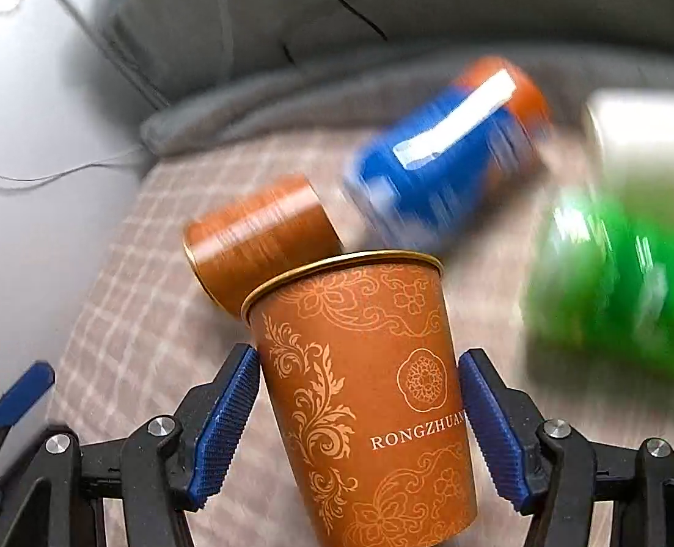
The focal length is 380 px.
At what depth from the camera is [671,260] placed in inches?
3.94

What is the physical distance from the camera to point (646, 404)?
4.97 inches

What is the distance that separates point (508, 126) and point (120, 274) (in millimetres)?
386

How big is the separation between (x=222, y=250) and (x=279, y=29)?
0.221 meters

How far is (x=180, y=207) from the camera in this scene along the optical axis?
1.189 ft

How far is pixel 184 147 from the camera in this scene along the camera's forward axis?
0.401 m

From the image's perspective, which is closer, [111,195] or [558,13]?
[558,13]

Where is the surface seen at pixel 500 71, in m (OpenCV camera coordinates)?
(0.093, -0.115, 0.178)

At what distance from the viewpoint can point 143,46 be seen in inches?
13.79

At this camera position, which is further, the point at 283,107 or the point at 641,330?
the point at 283,107

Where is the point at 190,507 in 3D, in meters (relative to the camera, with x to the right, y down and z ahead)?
(-0.029, 0.046, 0.060)

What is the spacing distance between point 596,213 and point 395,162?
9.8 cm

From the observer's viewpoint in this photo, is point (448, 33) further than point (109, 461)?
Yes

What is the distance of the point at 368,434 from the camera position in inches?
3.42

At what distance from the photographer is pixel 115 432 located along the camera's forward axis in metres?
0.258

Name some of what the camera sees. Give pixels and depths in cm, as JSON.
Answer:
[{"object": "green bottle", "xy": [652, 287], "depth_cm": 10.3}, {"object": "orange paper cup", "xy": [371, 397], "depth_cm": 8.9}]

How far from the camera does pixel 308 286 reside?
3.81 inches

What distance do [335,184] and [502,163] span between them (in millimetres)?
131
